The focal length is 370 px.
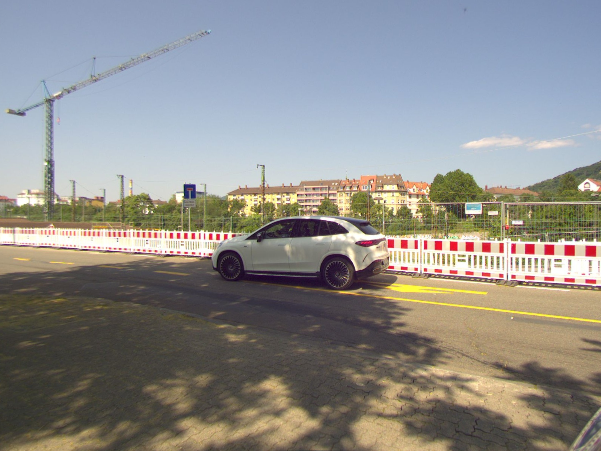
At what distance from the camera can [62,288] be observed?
9.31m

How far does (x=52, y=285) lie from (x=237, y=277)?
4715 millimetres

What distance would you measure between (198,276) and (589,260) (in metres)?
9.92

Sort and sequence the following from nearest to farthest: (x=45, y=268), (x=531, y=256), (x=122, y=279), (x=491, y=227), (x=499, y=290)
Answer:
(x=499, y=290), (x=531, y=256), (x=122, y=279), (x=45, y=268), (x=491, y=227)

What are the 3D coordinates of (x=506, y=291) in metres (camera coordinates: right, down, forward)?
(4.67, 1.43, 8.27)

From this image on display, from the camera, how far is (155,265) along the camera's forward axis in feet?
43.0

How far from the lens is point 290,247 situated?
919cm

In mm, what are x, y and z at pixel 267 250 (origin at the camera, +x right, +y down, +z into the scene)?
(-827, 617, 9463)

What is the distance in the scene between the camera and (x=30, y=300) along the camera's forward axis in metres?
7.36

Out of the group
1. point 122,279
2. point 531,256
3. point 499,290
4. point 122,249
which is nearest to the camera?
point 499,290

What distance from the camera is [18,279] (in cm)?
1077

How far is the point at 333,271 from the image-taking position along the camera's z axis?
8699mm

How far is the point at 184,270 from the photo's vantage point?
1192 centimetres

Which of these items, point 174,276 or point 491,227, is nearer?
point 174,276

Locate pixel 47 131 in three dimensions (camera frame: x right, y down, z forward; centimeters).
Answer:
(-4989, -1795, 7561)

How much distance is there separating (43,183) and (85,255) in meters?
72.2

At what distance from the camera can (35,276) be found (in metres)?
11.2

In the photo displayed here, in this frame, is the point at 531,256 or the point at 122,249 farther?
the point at 122,249

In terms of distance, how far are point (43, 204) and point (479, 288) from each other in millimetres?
87120

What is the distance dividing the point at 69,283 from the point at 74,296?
93.7 inches

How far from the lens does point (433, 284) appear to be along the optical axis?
9166mm

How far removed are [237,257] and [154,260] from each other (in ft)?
20.7
